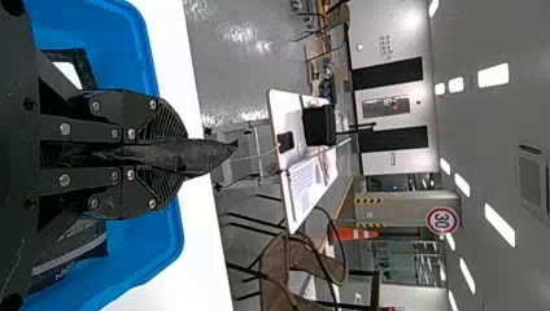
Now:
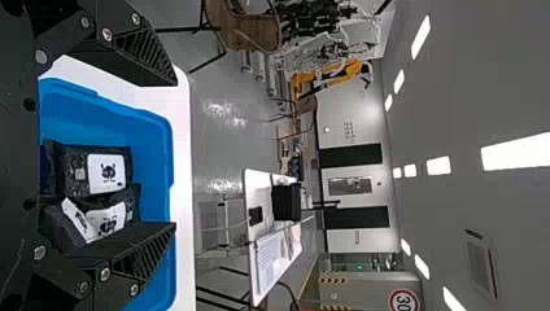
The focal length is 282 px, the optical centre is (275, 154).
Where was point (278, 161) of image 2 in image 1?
[308, 85]
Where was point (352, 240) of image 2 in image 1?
[388, 162]
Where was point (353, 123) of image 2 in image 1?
[390, 36]
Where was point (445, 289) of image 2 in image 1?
[487, 206]
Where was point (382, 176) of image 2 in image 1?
[421, 94]
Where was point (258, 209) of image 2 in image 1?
[288, 134]
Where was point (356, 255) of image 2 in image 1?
[392, 177]
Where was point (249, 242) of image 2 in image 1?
[281, 171]
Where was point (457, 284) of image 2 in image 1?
[502, 201]
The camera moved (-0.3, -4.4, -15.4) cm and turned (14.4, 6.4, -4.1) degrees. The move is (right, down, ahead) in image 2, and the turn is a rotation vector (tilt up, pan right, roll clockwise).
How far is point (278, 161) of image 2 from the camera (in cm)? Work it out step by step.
Same point in image 1: (308, 85)
Lens distortion: small
Without the rotation = (308, 85) rotated by (-14.4, -6.4, 4.1) degrees = (278, 159)
Shift in y = 159 - 161 = -2 px, too small to triangulate
Estimated depth: about 453.2 cm
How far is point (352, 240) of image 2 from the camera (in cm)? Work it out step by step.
Same point in image 1: (388, 162)
Lens distortion: small
Without the rotation = (388, 162) rotated by (-14.4, -6.4, 4.1) degrees = (353, 240)
Shift in x = 353 - 352 = 1 px, too small to triangulate
Estimated depth: about 817.3 cm
